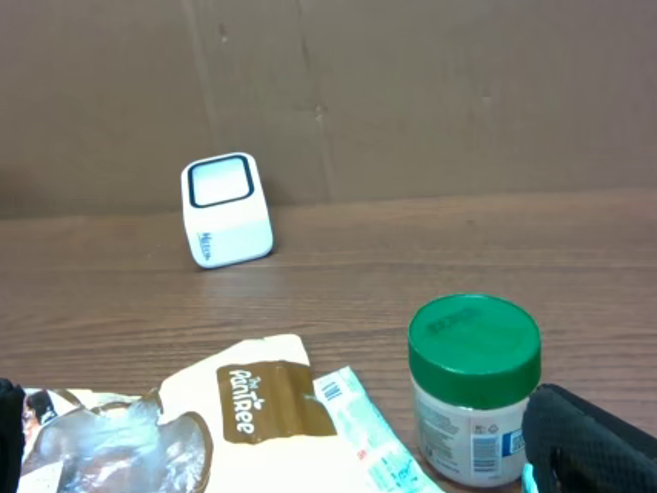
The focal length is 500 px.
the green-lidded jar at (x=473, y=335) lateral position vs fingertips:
Right by 0.095 meters.
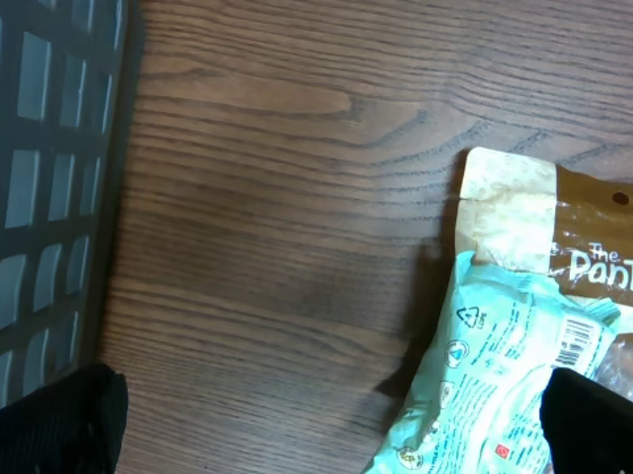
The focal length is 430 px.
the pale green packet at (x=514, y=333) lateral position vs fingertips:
Right by 0.081 meters.
